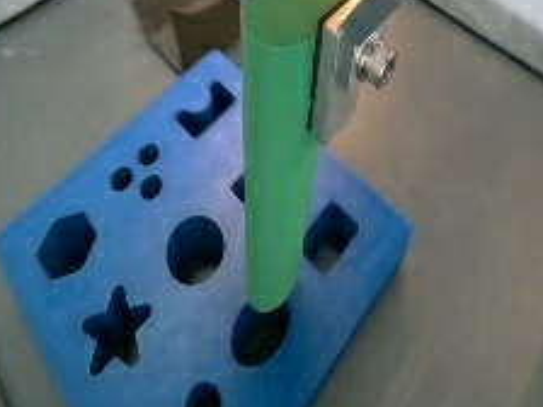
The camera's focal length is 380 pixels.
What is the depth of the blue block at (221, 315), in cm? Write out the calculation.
True span ~ 23.0 cm
Opposite edges: (75, 169), (310, 404)
Span in pixels = sqrt((310 - 75)**2 + (404 - 169)**2) = 332 px
Distance = focal length * true span / span in pixels = 380 * 23.0 / 332 = 26.3 cm
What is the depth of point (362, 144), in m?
0.386
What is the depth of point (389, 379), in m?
0.282
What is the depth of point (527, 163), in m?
0.371
